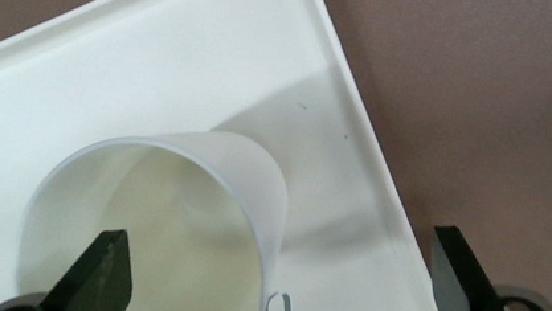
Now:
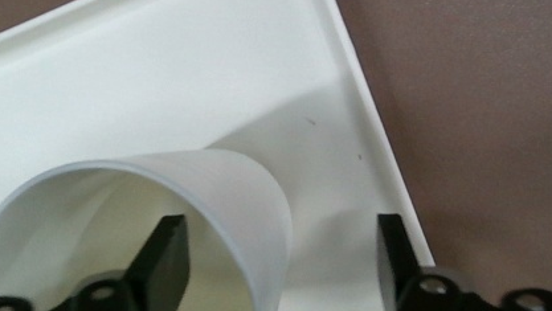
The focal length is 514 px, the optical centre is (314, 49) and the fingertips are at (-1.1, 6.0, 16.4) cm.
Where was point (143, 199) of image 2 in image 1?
[165, 168]
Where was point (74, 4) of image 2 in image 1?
[88, 6]
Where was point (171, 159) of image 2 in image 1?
[184, 138]
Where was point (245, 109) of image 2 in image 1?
[245, 96]
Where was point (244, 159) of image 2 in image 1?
[244, 139]
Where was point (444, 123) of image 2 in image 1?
[420, 108]
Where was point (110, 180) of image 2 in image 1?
[130, 158]
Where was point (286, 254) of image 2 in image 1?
[283, 221]
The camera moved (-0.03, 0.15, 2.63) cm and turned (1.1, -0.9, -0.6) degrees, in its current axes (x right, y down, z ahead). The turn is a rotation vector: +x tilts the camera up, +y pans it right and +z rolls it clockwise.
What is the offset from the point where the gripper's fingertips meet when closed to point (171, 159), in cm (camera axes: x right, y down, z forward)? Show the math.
Same point in image 1: (184, 138)
Lens distortion: small
Without the rotation = (184, 138) rotated by (-1.1, 0.9, 0.6) degrees = (191, 147)
Shift in x = 191 - 171 = 20 px
Pixels from centre = 191 - 314 = -123 px
Depth = (focal length * move right - pixels from centre * move ahead) / shift = (514 * (-0.03) - (-123) * 2.63) / 20 = (-15.42 - (-323.49)) / 20 = 308.07 / 20 = 15.4 cm
Right of the camera = (x - centre x) * depth / focal length = (171 - 314) * 15.4 / 514 = -4.3 cm
Down from the camera = (y - centre y) * depth / focal length = (159 - 49) * 15.4 / 514 = 3.3 cm
Offset = (right, down, depth) - fingertips = (-4.3, 3.3, 15.4) - (-1.1, 6.0, 16.4) = (-3.2, -2.7, -1.0) cm
Between the fingers? no
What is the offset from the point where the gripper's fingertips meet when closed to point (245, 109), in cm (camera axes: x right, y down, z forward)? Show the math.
Same point in image 1: (245, 96)
Lens distortion: small
Without the rotation = (245, 96) rotated by (-1.1, 0.9, 0.6) degrees = (253, 105)
Shift in x = 253 - 245 = 8 px, too small to triangulate
Depth by eye ~ 19.9 cm
Right of the camera = (x - centre x) * depth / focal length = (245 - 314) * 19.9 / 514 = -2.7 cm
Down from the camera = (y - centre y) * depth / focal length = (109 - 49) * 19.9 / 514 = 2.3 cm
Offset = (right, down, depth) - fingertips = (-2.7, 2.3, 19.9) - (-1.1, 6.0, 16.4) = (-1.6, -3.7, 3.5) cm
Between the fingers? no
